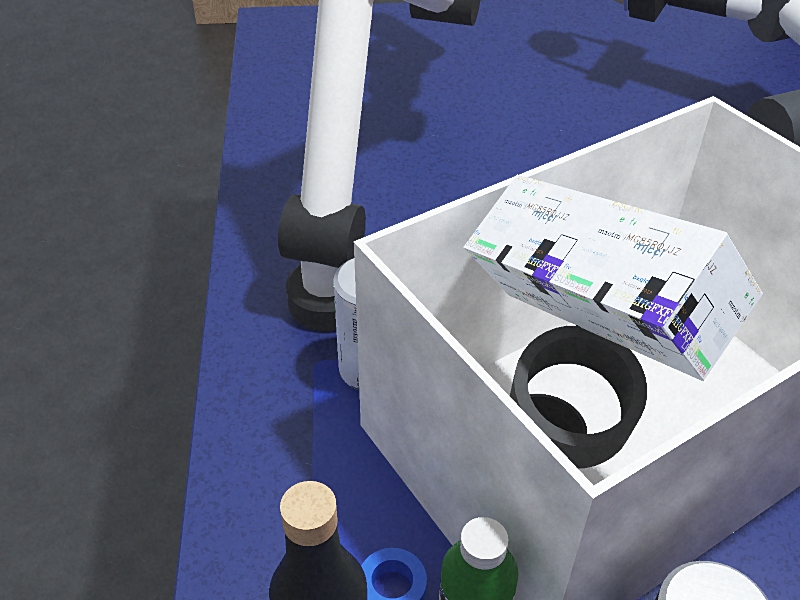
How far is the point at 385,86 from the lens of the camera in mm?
1217

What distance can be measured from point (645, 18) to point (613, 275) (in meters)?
0.651

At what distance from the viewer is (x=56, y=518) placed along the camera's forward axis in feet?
5.107

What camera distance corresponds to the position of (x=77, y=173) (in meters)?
2.304

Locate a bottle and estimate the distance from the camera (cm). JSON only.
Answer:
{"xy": [479, 564], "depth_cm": 54.6}

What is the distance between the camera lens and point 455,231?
0.685 meters

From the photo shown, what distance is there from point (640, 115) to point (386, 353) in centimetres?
67.1

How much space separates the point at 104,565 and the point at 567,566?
1171 millimetres

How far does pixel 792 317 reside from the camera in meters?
0.797

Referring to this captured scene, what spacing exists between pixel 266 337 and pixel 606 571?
42.3cm

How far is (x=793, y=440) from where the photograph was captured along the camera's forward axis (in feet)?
2.110

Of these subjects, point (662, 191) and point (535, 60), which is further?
point (535, 60)

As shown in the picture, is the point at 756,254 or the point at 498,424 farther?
the point at 756,254

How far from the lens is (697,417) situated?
0.795m

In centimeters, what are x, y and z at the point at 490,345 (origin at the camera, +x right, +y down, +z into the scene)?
(8.6, 4.3, 81.9)

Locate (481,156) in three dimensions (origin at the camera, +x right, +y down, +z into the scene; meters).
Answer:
(0.104, -0.182, 1.096)

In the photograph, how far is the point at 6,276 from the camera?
2.013 metres
